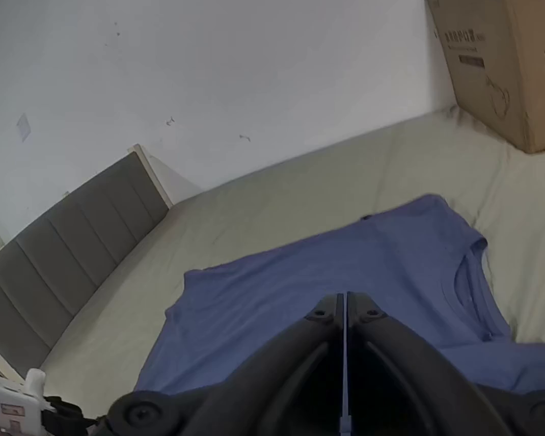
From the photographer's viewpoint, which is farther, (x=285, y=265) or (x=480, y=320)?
(x=285, y=265)

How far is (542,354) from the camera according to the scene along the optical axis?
0.19 metres

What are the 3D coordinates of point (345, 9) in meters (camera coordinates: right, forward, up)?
(0.244, 0.888, 0.799)

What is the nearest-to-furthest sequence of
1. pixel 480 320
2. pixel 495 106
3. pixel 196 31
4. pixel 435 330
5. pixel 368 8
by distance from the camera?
pixel 480 320 < pixel 435 330 < pixel 495 106 < pixel 368 8 < pixel 196 31

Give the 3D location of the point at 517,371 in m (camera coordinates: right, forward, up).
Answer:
(0.232, 0.196, -0.172)

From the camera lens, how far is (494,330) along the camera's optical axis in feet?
0.82

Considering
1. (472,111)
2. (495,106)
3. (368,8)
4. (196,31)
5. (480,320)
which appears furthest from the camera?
(196,31)

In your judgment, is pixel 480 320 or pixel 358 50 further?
pixel 358 50

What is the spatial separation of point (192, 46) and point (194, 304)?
41.85 inches

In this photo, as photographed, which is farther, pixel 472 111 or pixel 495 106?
pixel 472 111

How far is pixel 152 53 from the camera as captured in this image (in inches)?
46.23

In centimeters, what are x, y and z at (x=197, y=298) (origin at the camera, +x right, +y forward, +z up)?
(-17.6, 65.2, -18.6)

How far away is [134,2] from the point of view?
1056 mm

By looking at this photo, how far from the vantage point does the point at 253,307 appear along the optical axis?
0.54 m

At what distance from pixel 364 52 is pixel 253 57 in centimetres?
46.1

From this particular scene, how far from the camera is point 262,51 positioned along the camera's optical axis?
106.0 cm

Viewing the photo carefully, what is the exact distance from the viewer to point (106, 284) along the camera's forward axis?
1018 mm

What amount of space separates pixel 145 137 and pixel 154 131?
7.4cm

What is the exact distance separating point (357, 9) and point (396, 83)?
34.2cm

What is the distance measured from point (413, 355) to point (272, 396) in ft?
0.12

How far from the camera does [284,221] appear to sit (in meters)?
0.77

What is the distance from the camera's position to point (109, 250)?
1.15 meters

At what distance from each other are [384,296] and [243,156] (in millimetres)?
1063
